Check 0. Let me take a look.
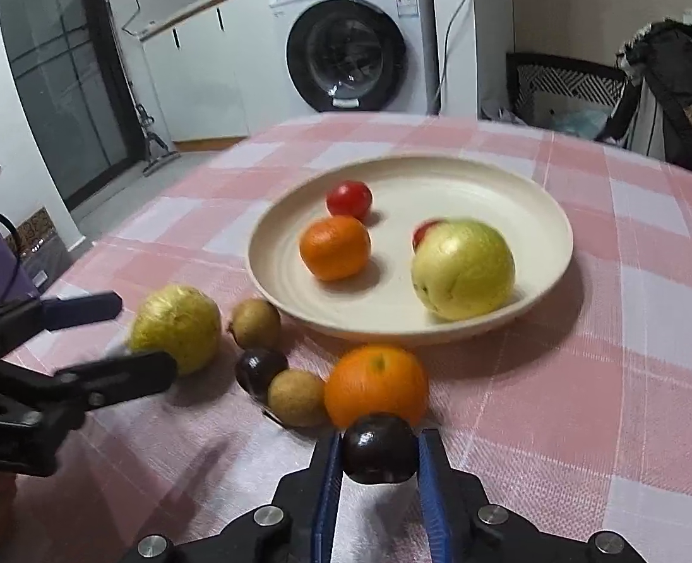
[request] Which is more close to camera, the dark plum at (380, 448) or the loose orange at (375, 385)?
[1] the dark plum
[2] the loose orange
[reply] [1] the dark plum
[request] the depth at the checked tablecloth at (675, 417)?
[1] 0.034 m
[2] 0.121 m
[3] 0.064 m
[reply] [2] 0.121 m
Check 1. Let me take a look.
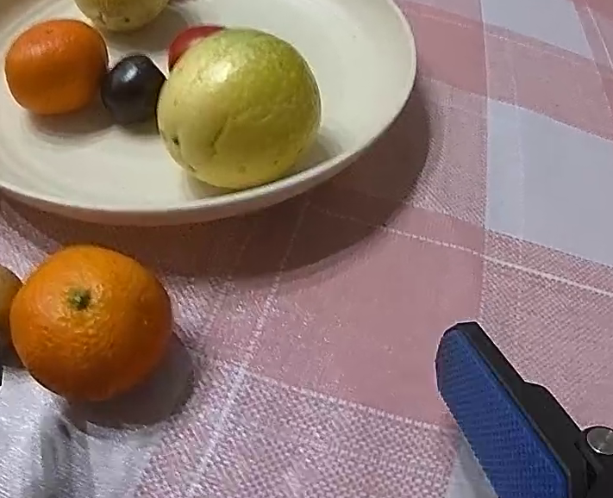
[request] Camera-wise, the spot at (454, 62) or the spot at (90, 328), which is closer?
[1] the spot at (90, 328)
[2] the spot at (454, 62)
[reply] [1] the spot at (90, 328)
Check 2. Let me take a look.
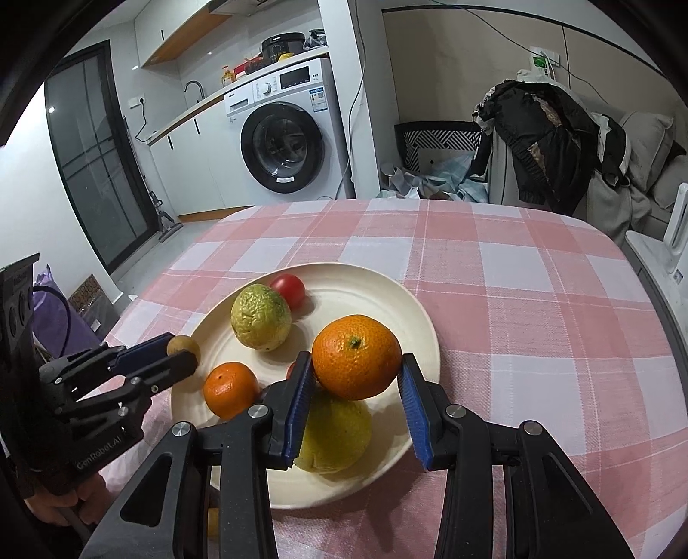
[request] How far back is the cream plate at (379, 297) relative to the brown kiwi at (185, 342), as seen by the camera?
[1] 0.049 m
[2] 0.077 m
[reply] [1] 0.049 m
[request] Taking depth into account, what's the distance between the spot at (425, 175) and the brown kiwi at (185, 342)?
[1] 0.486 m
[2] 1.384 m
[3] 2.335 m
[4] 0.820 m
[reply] [2] 1.384 m
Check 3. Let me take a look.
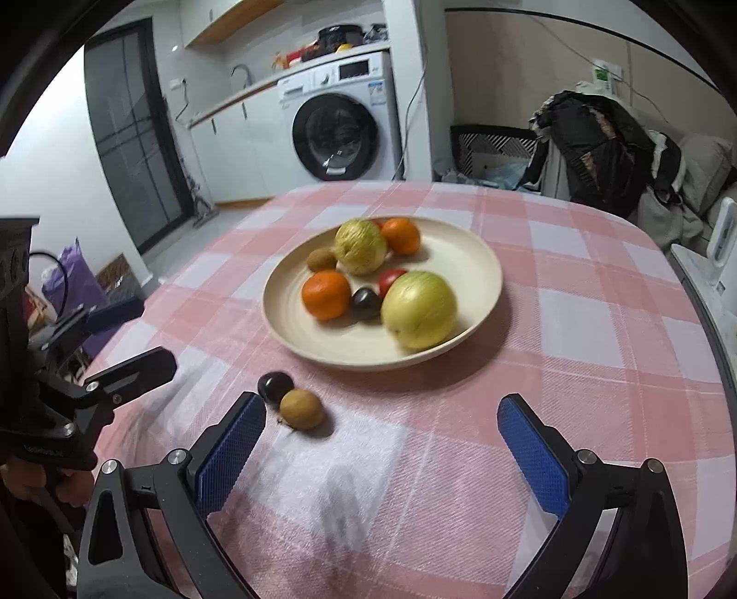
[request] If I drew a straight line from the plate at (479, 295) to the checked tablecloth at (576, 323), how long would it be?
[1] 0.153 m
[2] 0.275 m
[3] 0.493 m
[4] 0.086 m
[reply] [4] 0.086 m
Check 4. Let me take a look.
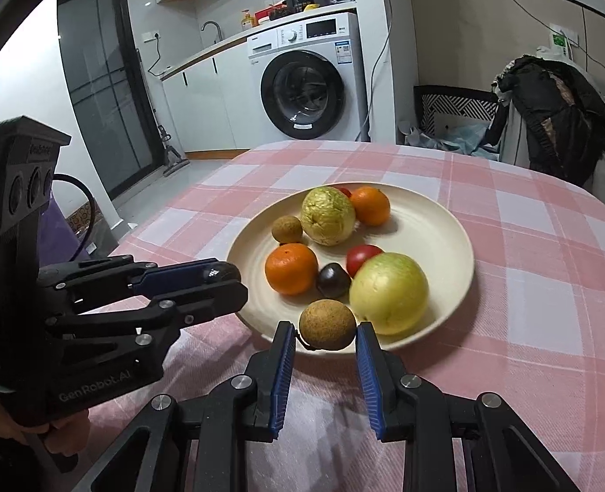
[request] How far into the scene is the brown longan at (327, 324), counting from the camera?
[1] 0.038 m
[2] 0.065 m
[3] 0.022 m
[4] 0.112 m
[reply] [4] 0.112 m
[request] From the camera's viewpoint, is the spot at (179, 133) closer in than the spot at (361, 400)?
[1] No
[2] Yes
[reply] [1] No
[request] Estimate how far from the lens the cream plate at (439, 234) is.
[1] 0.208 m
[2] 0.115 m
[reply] [1] 0.208 m
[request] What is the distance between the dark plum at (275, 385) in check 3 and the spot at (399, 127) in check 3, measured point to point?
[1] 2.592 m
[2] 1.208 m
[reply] [2] 1.208 m
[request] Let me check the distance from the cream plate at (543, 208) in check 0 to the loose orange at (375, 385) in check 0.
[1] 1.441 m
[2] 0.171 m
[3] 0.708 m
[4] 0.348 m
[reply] [2] 0.171 m
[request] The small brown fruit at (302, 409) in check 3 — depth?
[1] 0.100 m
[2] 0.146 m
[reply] [2] 0.146 m
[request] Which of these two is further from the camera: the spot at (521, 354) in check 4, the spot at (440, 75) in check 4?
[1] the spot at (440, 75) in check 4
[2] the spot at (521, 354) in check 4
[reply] [1] the spot at (440, 75) in check 4
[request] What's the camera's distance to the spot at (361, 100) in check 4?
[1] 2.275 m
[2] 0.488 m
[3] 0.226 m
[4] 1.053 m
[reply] [4] 1.053 m
